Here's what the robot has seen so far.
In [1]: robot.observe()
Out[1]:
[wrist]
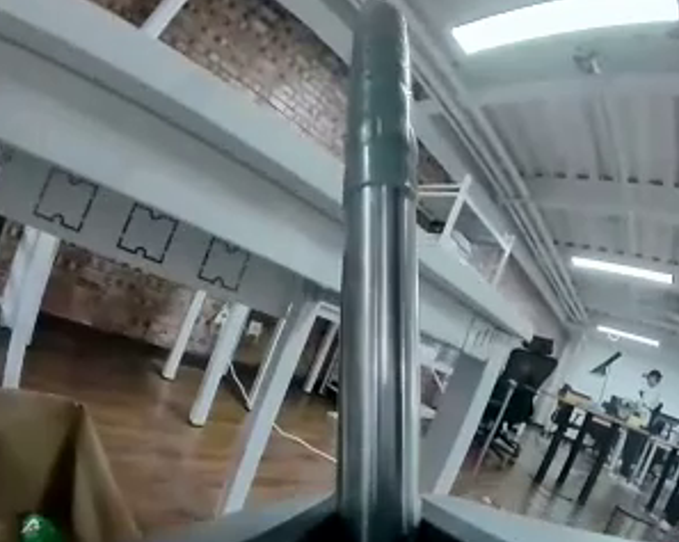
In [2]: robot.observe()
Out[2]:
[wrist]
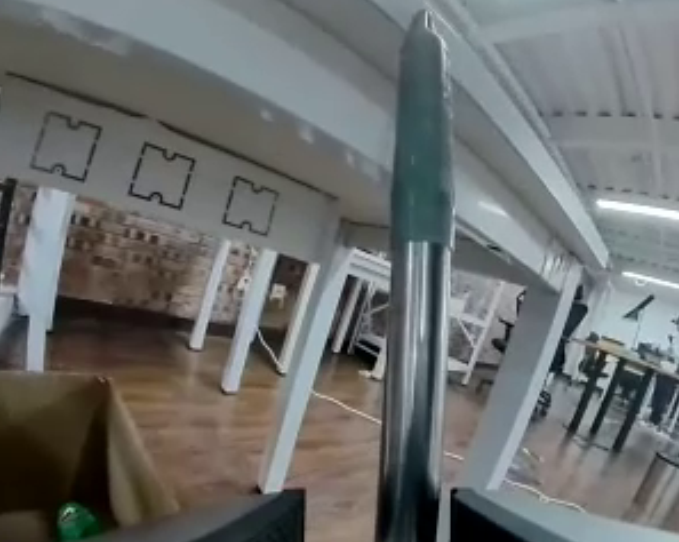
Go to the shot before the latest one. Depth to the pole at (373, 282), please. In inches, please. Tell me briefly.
Measured from the camera, the pole at (373, 282) is 3.5 inches away.
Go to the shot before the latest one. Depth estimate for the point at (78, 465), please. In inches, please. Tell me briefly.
The distance between the lens and the point at (78, 465) is 19.7 inches.
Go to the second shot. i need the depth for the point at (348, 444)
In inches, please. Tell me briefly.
The estimated depth of the point at (348, 444) from the camera is 45.9 inches.
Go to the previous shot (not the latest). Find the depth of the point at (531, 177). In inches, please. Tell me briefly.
The distance between the lens and the point at (531, 177) is 141.0 inches.
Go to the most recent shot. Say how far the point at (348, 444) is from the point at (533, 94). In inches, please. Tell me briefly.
The distance separating the point at (348, 444) and the point at (533, 94) is roughly 143.4 inches.
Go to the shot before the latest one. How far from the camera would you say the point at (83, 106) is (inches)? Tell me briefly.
The point at (83, 106) is at a depth of 6.1 inches.
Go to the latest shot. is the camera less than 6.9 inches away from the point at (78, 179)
no
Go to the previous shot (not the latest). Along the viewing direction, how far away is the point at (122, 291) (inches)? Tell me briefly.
The distance from the camera to the point at (122, 291) is 66.7 inches.
